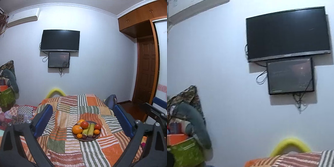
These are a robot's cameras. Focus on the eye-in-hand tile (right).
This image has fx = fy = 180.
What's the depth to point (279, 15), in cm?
Looks like 150.9 cm.
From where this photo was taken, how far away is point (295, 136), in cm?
Depth: 149.5 cm.
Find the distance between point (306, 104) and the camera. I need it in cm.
Estimated at 146.3 cm.
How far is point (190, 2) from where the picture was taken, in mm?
Looks like 1872 mm.
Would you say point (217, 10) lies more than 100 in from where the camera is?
no
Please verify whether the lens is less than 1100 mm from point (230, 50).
no
